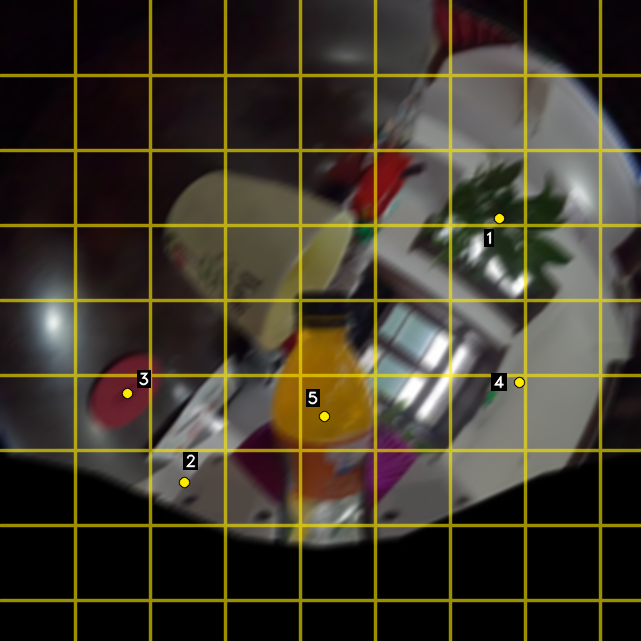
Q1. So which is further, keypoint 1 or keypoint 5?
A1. The farther one is keypoint 1.

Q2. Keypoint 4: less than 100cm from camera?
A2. no

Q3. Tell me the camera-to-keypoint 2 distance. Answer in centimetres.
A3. Estimated at 86.2cm.

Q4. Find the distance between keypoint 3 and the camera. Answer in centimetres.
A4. Somewhere near 16.2cm.

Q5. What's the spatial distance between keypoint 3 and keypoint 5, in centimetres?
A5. It's about 18.5cm.

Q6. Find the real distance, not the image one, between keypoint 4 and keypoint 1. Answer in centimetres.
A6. Approximately 343.4cm.

